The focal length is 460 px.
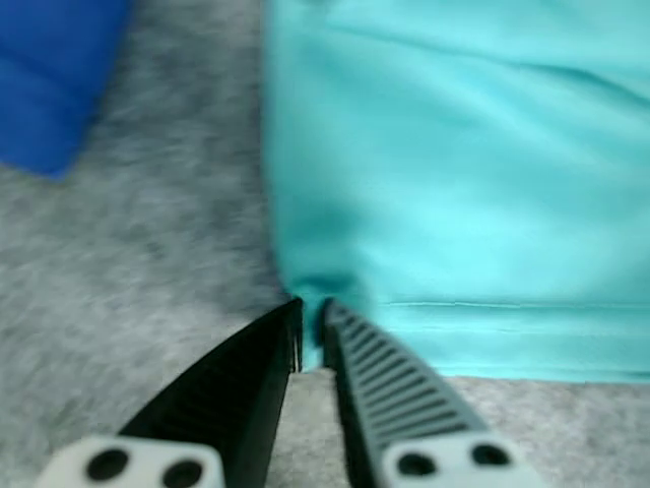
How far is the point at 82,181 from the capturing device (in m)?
0.103

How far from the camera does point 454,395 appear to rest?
0.286 ft

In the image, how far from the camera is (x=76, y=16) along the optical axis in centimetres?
8.8

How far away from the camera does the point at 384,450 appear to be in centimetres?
7.5

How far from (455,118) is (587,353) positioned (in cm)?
6.9

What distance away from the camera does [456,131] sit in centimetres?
10.3

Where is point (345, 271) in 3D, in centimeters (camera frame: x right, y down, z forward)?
(0.7, 0.8, 11.1)

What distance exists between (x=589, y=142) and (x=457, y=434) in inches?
2.80

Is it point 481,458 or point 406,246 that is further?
point 406,246

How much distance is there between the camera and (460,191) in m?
0.107

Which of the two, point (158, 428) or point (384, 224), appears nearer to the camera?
point (158, 428)

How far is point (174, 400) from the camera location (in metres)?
0.085

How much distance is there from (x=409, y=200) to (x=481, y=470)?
57 millimetres

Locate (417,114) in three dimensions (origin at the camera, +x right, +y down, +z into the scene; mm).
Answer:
(22, -28, 101)

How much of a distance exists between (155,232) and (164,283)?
13 millimetres

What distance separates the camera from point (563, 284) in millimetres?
114

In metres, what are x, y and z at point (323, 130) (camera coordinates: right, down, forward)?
(0.001, -0.024, 0.101)

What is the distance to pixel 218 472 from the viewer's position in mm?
69

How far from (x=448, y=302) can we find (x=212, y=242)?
0.194 feet

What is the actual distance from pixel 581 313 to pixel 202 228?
9.5cm

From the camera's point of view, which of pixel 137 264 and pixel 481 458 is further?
pixel 137 264
